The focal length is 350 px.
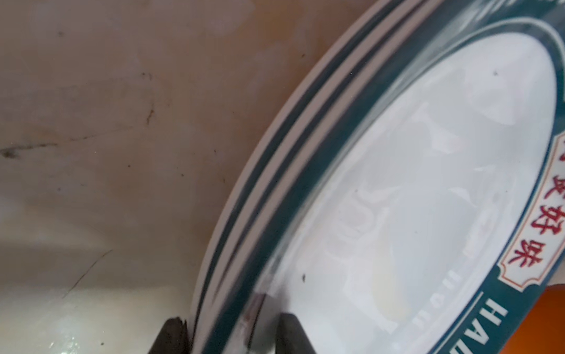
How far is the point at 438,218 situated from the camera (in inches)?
5.99

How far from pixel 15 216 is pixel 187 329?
0.049 meters

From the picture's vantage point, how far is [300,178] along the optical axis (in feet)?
0.228

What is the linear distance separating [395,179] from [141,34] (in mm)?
88

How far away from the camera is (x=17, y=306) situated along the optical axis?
0.085 metres

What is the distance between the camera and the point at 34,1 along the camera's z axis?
0.057 metres

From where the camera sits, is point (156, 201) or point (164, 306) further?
point (164, 306)

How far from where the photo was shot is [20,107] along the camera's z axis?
6.4 centimetres

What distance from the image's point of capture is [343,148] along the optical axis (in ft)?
0.228

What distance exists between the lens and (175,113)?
0.084 metres

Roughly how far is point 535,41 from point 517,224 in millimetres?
97

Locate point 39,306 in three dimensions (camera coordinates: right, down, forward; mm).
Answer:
(-66, 32, 89)

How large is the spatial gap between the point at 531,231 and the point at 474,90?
0.103 metres

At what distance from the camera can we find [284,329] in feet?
0.297

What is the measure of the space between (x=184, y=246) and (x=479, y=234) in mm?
134

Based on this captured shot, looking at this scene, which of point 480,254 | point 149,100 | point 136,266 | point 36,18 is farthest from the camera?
point 480,254

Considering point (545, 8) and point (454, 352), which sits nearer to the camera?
point (545, 8)

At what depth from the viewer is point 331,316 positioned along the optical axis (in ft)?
0.453

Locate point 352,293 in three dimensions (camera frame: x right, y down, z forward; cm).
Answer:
(2.4, 3.9, 14.2)

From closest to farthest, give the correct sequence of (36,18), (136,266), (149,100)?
1. (36,18)
2. (149,100)
3. (136,266)

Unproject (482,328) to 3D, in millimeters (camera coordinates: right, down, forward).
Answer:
(96, 68, 202)

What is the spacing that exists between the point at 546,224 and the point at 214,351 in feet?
0.577

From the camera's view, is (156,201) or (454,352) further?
(454,352)
